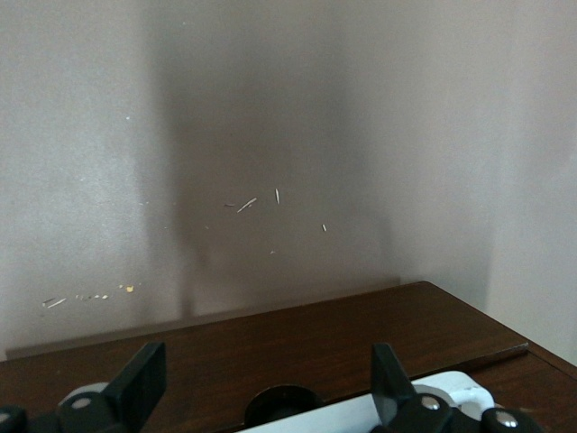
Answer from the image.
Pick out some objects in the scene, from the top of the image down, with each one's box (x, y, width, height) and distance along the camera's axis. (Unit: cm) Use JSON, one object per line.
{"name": "white plastic object", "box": [412, 372, 83, 48], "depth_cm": 14.5}
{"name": "white plastic object", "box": [59, 382, 49, 24], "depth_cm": 19.4}
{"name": "black round object", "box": [244, 385, 80, 43], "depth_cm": 18.4}

